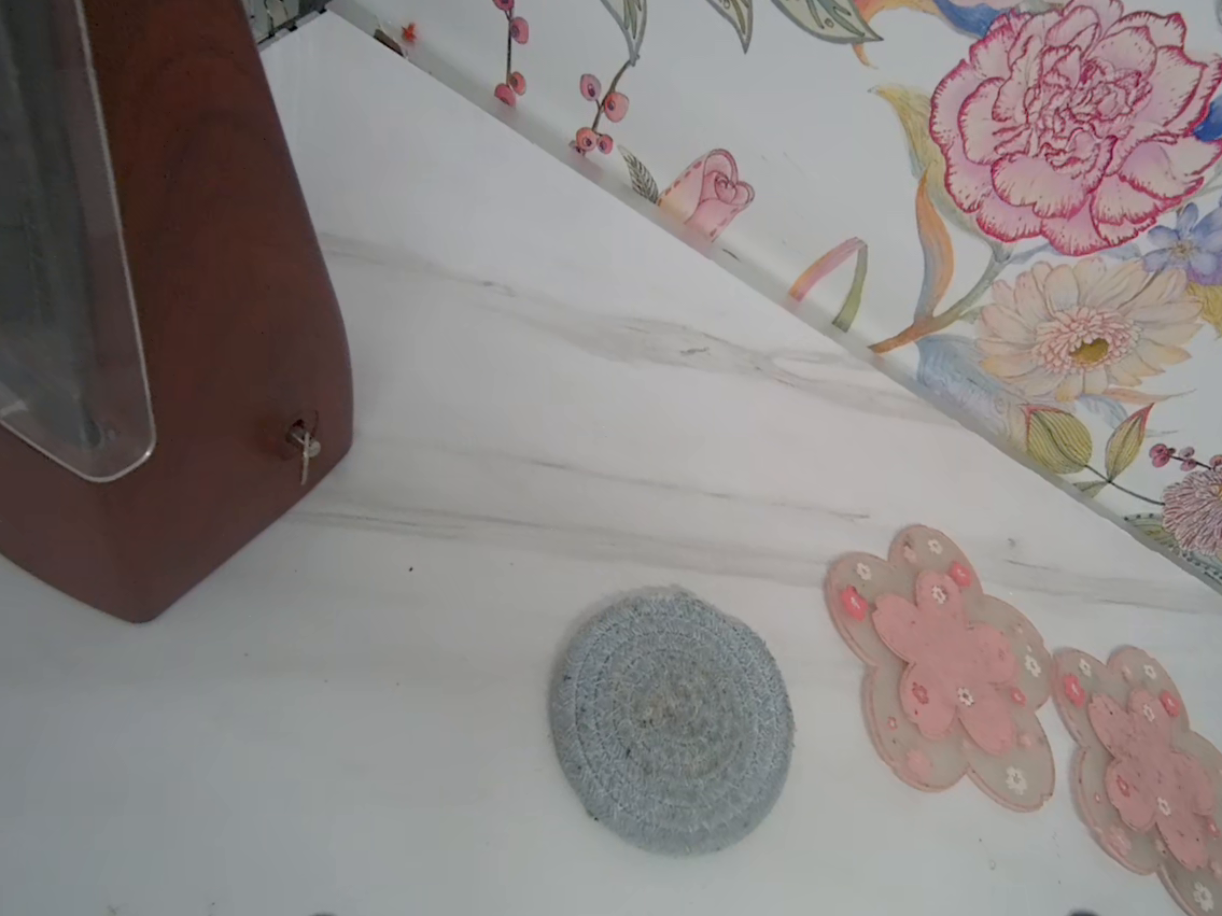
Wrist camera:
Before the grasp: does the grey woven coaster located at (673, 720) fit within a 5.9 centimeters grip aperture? No.
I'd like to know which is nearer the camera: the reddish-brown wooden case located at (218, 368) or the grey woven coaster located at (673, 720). The reddish-brown wooden case.
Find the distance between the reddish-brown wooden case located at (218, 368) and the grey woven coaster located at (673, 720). 19.4 centimeters.
